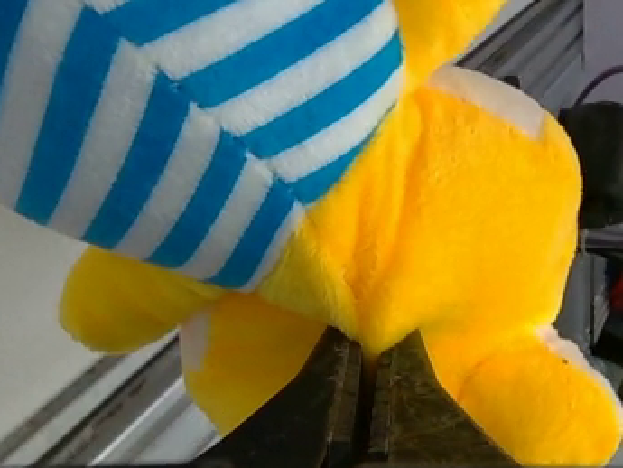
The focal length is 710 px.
the spot at pixel 107,127 camera range	4 inches
distance from camera to the spot at pixel 410,266	5 inches
sensor-to-spot at pixel 520,423 distance	5 inches
camera-nearest of the spot at pixel 553,172 and the spot at pixel 313,103	The spot at pixel 313,103
